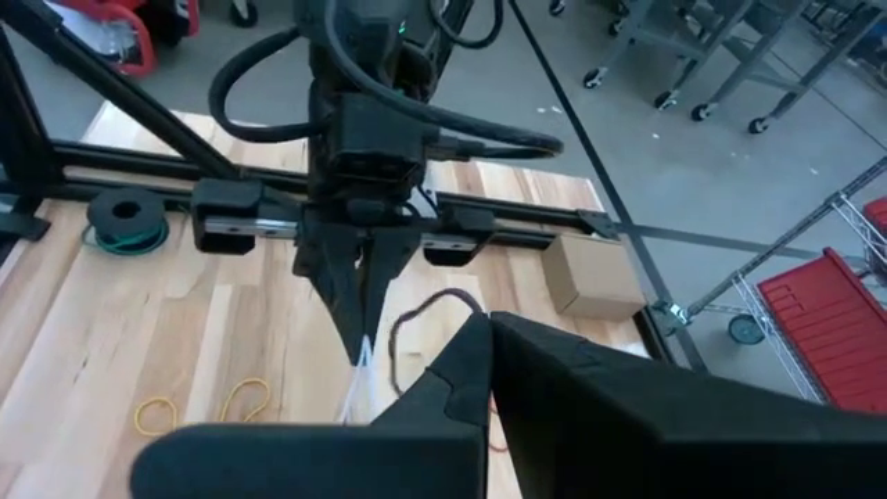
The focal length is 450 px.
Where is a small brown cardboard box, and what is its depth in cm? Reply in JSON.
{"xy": [586, 264], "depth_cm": 60.1}
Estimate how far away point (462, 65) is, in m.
2.708
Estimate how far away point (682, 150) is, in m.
2.840
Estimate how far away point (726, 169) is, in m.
2.851
